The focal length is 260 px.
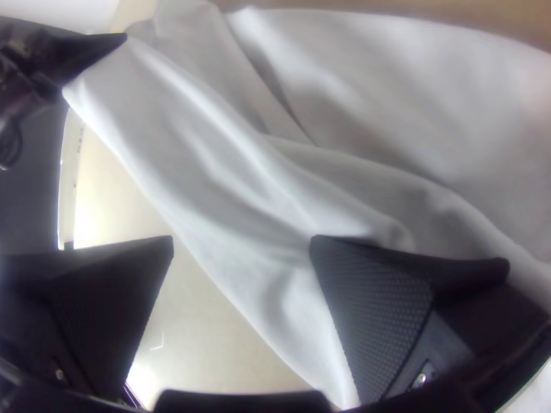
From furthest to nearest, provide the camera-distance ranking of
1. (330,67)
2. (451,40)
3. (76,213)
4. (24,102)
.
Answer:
(76,213) > (24,102) > (330,67) > (451,40)

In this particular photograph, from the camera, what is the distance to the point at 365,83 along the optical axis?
109 millimetres

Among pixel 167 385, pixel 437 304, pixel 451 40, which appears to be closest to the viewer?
pixel 437 304

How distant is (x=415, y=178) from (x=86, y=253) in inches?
4.72

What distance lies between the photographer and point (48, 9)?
599mm

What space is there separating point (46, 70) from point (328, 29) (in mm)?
240

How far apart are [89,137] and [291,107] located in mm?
446

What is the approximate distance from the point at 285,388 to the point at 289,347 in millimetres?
41

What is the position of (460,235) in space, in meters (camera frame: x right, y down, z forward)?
(0.074, 0.014, 0.086)

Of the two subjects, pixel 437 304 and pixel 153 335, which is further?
pixel 153 335

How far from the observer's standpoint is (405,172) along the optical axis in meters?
0.099

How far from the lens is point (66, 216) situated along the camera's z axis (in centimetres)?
48.8

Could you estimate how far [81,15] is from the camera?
2.373 feet

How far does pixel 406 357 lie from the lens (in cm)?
5.3

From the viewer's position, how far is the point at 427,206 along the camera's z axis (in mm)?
90

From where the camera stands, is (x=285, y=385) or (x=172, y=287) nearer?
(x=285, y=385)

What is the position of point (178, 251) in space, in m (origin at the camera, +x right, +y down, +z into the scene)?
(-0.075, 0.037, 0.197)

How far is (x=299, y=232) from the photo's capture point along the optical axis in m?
0.123

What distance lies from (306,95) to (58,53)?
226 mm

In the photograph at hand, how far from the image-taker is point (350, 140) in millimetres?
116

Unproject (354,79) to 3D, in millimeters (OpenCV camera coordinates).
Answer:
(40, -59, 112)

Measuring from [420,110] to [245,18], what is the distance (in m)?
0.126
